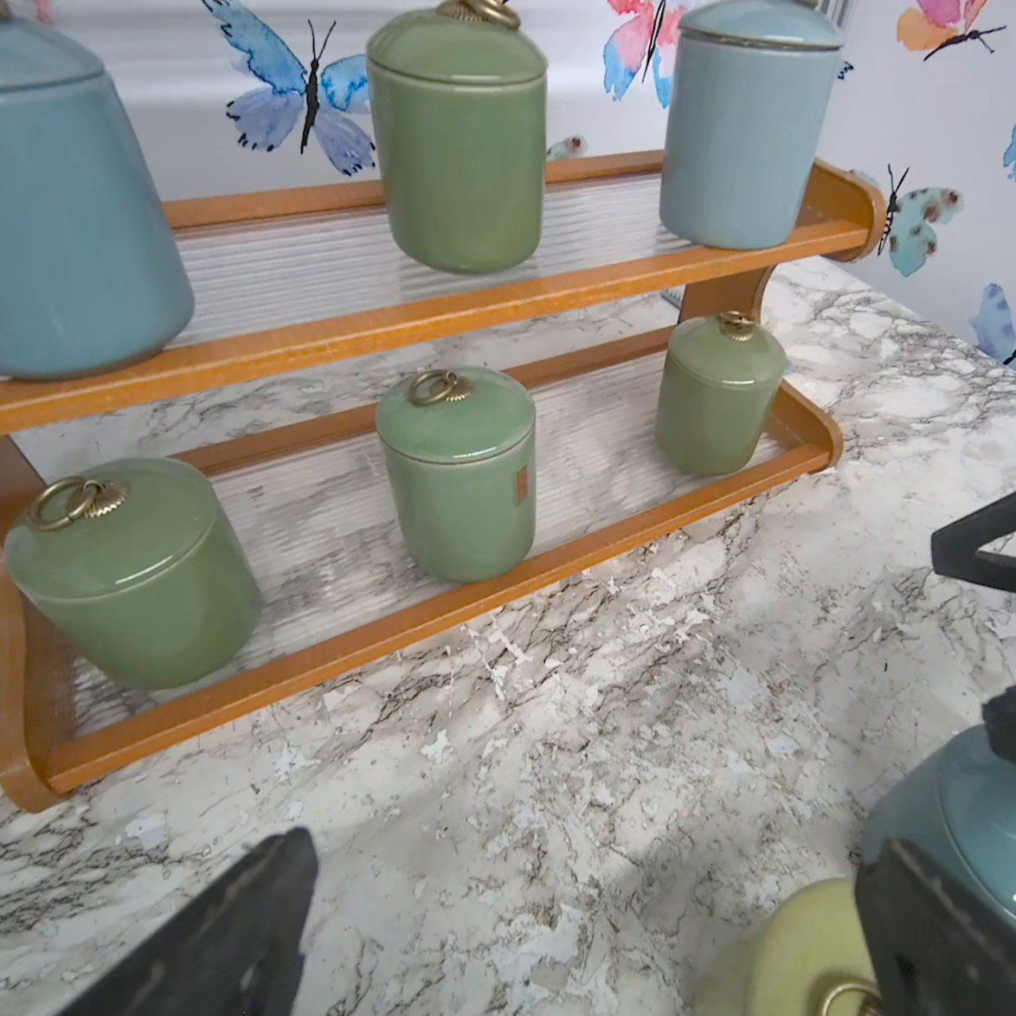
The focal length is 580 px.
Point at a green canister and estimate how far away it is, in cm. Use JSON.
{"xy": [126, 556], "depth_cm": 22.9}
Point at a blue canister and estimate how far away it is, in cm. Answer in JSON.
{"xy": [755, 73], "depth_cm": 26.6}
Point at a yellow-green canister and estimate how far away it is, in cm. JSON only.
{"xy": [455, 67], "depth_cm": 22.2}
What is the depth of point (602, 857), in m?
0.27
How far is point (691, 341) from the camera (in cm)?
36.2
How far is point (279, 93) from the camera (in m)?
0.44
